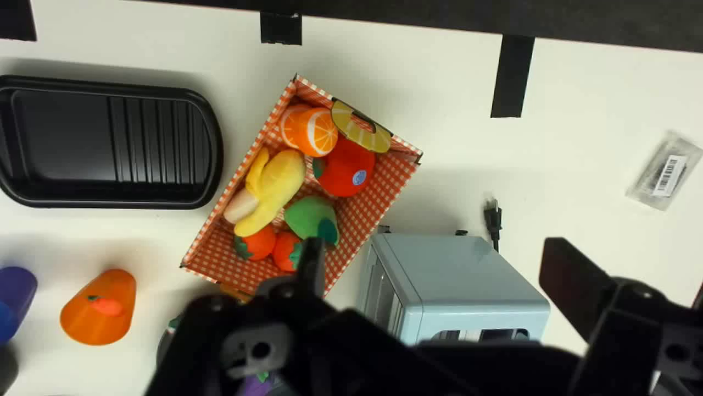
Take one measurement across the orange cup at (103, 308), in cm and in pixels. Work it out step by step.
Real span ≈ 7.9 cm
Edge pixels: (84, 287), (125, 333)
Span in the image = sqrt((125 - 84)^2 + (333 - 287)^2) = 62 px
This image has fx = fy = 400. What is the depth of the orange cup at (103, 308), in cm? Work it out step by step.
Distance = focal length * real span / span in the image = 400 * 7.9 / 62 = 51.0 cm
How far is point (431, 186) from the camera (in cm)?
60.5
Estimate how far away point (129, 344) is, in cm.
61.0
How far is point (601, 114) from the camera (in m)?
0.614
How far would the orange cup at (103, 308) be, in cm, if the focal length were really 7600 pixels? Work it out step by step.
Distance = focal length * real span / span in the image = 7600 * 7.9 / 62 = 968.4 cm
